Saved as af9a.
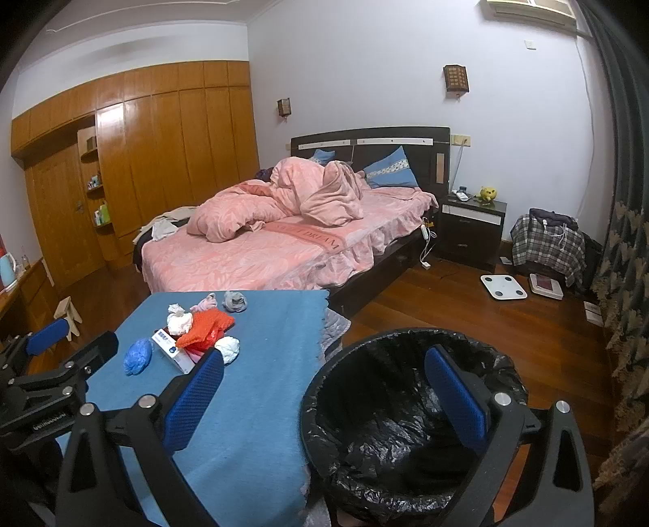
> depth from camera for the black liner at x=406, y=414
Maybe 1.4 feet.
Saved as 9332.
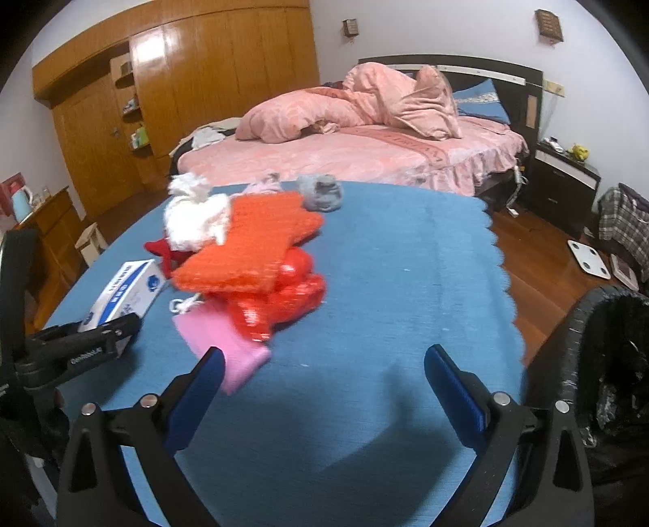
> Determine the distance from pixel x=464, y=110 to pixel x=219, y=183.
Roughly 5.5 feet.
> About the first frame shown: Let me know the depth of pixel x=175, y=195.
Somewhere near 8.9 feet.
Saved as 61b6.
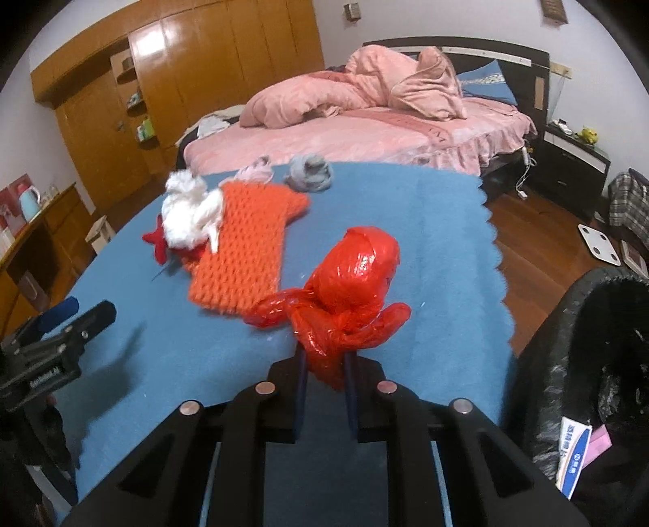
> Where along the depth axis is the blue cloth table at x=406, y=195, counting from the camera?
The depth is 0.9 feet.
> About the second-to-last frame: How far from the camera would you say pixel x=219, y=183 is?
Around 1.8 feet.
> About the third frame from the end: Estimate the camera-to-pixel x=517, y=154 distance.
About 4.3 feet.
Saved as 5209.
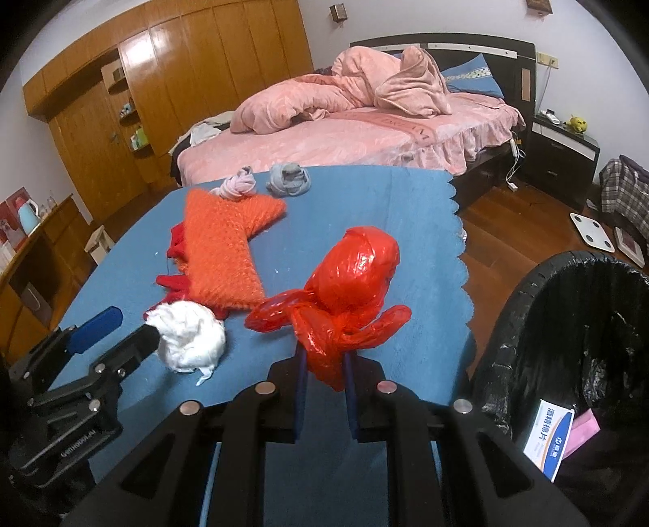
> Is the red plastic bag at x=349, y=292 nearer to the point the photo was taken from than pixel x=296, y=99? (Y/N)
Y
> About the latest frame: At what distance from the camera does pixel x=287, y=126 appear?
Approximately 2.8 feet.
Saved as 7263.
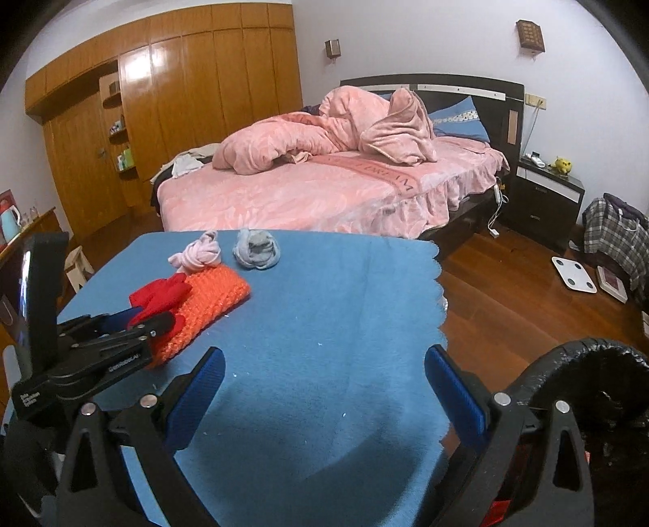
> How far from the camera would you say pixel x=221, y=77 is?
Its depth is about 6.8 feet.
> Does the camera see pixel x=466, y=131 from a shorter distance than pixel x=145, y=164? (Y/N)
Y
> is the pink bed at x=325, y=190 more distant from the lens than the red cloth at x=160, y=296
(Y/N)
Y
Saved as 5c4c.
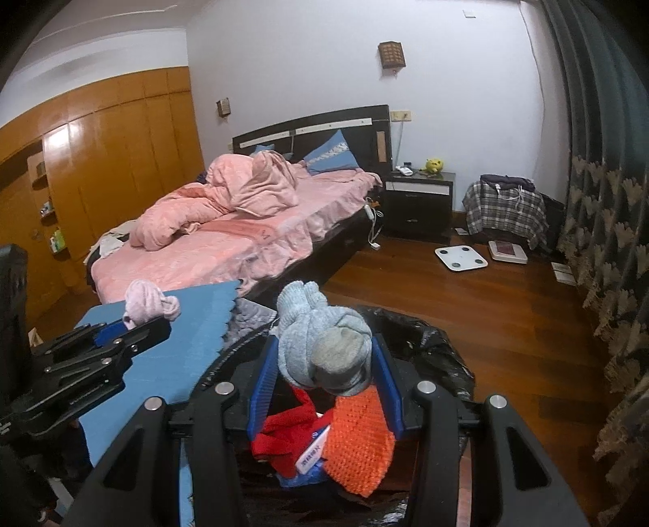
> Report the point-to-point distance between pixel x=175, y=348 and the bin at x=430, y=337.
Estimated: 1.4 feet.
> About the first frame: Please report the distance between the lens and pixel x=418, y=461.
That's 1.1 feet.
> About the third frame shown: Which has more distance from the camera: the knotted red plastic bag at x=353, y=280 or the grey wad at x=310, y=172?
The grey wad is deeper.
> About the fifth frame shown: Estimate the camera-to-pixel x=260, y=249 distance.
The depth is 0.9 feet.
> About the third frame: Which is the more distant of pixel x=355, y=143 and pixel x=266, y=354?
Farther: pixel x=355, y=143
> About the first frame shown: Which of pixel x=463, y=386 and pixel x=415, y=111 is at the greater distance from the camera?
Pixel x=415, y=111 is further away.
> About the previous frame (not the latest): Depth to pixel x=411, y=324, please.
Close to 0.7 feet.
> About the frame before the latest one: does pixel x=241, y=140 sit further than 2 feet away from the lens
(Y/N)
Y
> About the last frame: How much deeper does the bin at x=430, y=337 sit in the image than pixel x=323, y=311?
Estimated 0.5 feet.
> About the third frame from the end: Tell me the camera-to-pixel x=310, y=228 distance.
It's roughly 0.9 feet from the lens.
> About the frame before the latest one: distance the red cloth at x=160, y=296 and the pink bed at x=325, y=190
Roughly 1.8 feet.
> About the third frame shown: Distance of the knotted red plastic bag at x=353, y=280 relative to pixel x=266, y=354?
About 0.3 feet, straight-line.
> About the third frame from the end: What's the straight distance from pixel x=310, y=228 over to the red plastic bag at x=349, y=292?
0.6 feet
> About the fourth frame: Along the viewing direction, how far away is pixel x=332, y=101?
Looks like 3.0 feet.
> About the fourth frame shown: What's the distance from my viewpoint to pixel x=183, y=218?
1.2 feet, roughly.
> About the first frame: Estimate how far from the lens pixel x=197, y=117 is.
Roughly 8.3 feet.
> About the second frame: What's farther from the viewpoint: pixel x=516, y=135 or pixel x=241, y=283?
That's pixel x=516, y=135.
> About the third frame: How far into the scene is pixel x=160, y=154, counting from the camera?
It's about 7.4 feet away.
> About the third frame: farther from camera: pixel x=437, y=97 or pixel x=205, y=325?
Pixel x=437, y=97 is further.
